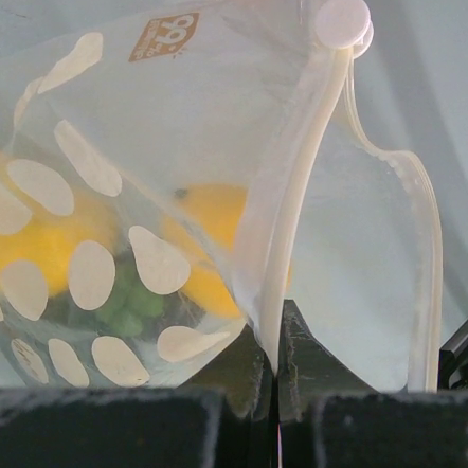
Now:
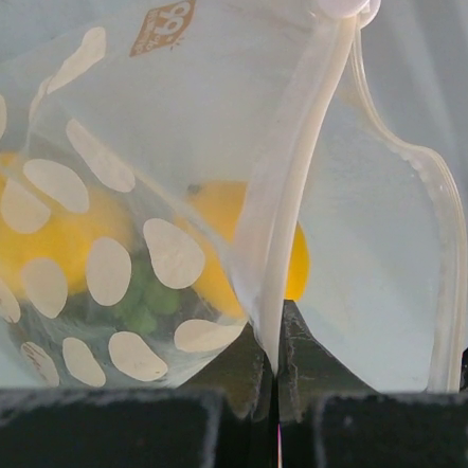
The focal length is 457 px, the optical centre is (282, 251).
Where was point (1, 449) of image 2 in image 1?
on the gripper
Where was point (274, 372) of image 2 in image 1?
on the gripper
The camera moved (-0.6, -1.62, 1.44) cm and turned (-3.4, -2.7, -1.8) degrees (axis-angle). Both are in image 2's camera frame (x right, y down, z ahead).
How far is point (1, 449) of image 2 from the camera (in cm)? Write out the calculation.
Match in image 1: it moves with the camera, so can't triangulate
Depth ≈ 3.2 cm
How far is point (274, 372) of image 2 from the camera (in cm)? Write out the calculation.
Match in image 1: it moves with the camera, so can't triangulate
Depth ≈ 9.3 cm
